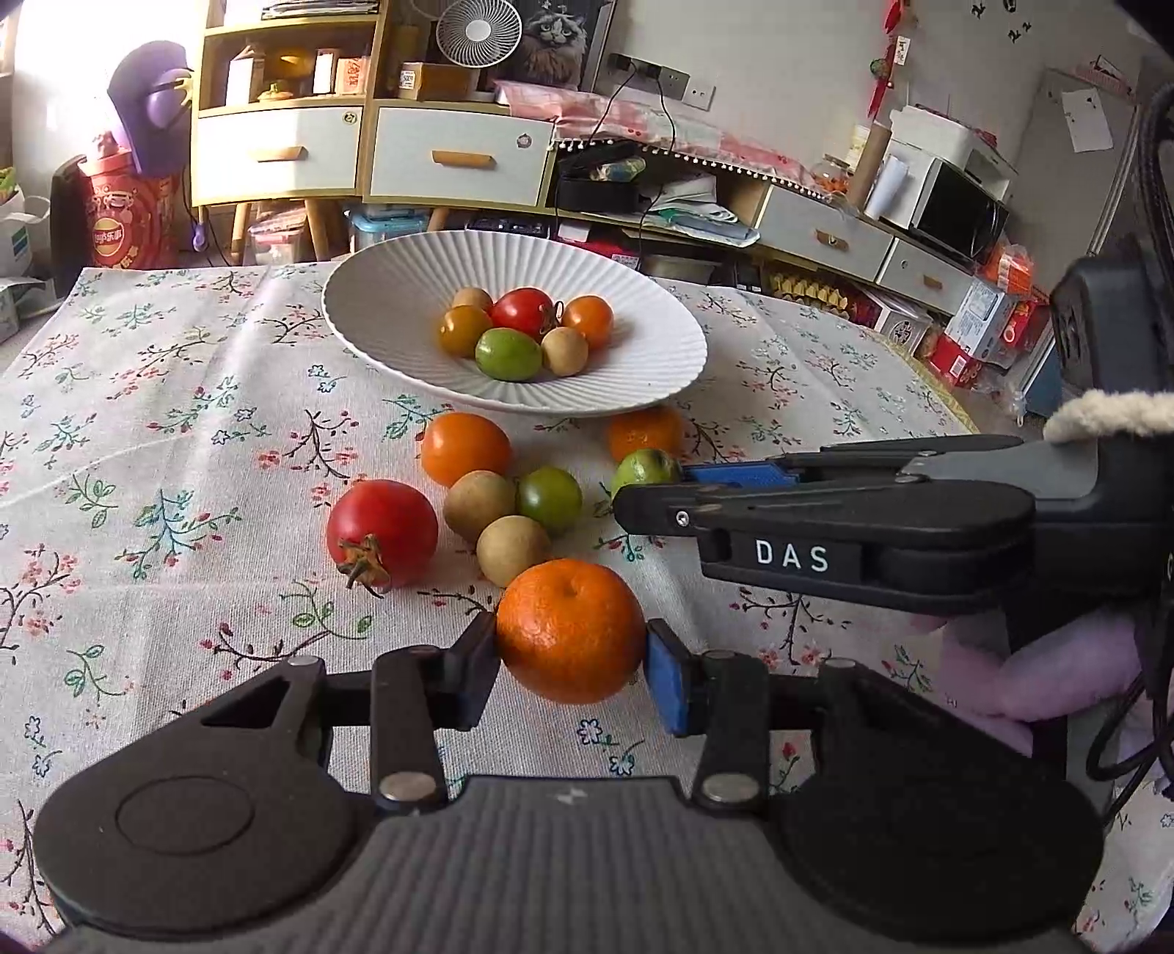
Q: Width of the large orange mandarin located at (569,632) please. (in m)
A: 0.038 metres
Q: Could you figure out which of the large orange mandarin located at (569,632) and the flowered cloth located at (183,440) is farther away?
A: The flowered cloth
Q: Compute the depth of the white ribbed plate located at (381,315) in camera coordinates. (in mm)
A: 269 millimetres
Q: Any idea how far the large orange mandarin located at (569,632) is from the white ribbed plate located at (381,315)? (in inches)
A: 8.5 inches
